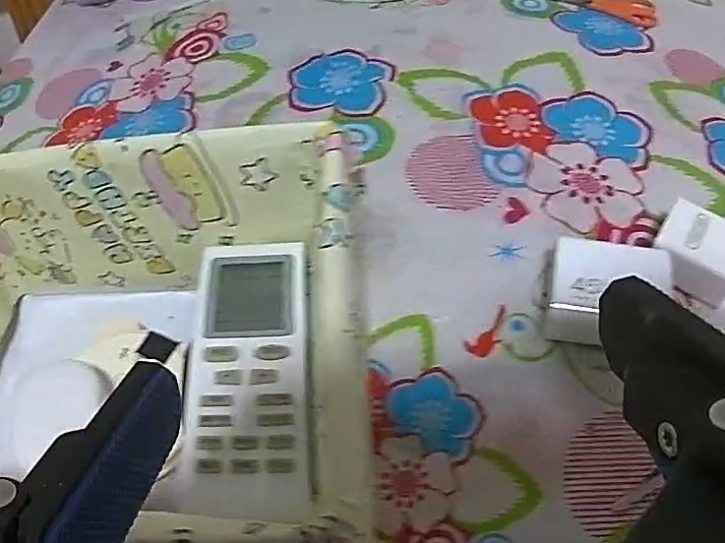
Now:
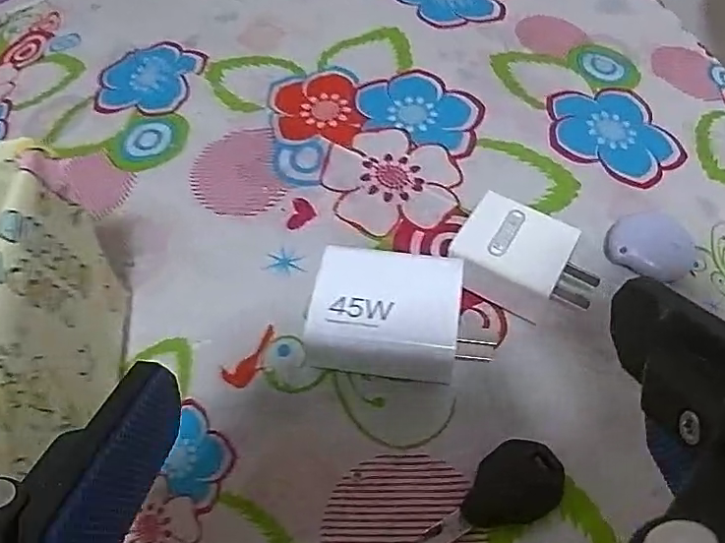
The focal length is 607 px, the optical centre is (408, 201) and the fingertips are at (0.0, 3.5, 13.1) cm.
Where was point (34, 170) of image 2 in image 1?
[342, 151]
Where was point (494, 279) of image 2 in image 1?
[691, 269]
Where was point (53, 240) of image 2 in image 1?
[355, 215]
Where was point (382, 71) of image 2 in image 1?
[559, 90]
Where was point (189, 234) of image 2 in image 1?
[413, 224]
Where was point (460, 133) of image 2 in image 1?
[636, 149]
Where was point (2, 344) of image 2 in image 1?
[352, 301]
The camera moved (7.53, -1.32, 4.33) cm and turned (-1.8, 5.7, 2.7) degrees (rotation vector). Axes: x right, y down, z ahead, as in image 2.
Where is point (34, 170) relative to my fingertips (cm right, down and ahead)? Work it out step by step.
Same point in image 1: (342, 151)
Lens distortion: too large to triangulate
Depth ≈ 17.0 cm
Right of the camera ≈ -12.1 cm
Down from the camera ≈ -1.0 cm
From the fingertips = (right, down, depth) - fingertips = (-12.1, -1.0, 17.0) - (0.0, 3.5, 13.1) = (-12.1, -4.5, 3.9) cm
Between the fingers? no
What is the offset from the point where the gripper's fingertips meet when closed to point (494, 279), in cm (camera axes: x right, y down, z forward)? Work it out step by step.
Same point in image 1: (691, 269)
Lens distortion: too large to triangulate
Depth ≈ 23.8 cm
Right of the camera = (x - centre x) × depth / focal length = (494 - 408) × 23.8 / 607 = 3.4 cm
Down from the camera = (y - centre y) × depth / focal length = (279 - 201) × 23.8 / 607 = 3.1 cm
From the fingertips = (right, down, depth) - fingertips = (3.4, 3.1, 23.8) - (0.0, 3.5, 13.1) = (3.4, -0.4, 10.7) cm
Between the fingers? no
